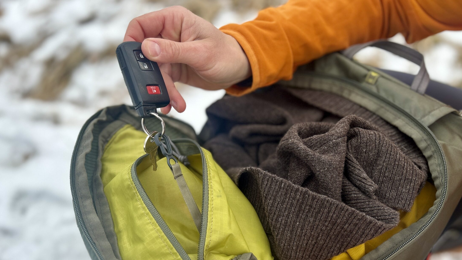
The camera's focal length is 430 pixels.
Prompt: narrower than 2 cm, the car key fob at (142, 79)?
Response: no

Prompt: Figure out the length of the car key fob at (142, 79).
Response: Somewhere around 7.8 cm.

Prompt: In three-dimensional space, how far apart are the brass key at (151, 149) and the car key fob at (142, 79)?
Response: 7.3 cm or so.

